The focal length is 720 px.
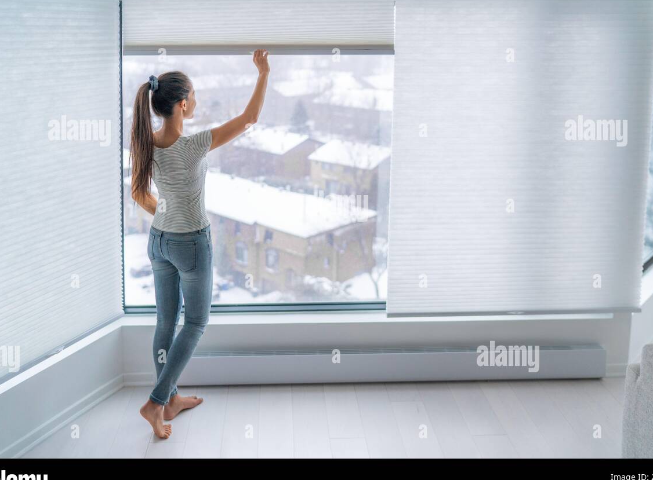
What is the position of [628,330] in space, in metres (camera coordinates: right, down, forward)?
(1.74, 0.52, 4.10)

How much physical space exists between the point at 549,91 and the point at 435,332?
4.75 ft

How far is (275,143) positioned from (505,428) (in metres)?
1.90

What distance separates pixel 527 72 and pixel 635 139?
71 cm

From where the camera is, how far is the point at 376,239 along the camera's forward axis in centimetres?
407

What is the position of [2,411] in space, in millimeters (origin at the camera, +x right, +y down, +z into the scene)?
(-1402, 743, 3137)

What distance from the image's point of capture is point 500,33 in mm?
3669

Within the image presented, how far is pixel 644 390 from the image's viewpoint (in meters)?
2.69

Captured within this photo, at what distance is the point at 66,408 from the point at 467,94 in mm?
2561

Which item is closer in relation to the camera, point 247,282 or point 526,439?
point 526,439

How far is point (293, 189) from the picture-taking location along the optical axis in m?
3.99

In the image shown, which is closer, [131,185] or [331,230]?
[131,185]

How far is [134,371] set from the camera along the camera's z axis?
13.0 feet

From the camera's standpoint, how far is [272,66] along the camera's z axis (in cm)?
381

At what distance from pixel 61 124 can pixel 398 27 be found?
171 centimetres

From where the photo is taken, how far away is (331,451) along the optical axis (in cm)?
329

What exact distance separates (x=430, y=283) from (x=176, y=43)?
183cm

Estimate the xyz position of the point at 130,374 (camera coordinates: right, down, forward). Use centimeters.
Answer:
(-107, 74, 395)

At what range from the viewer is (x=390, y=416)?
364 cm
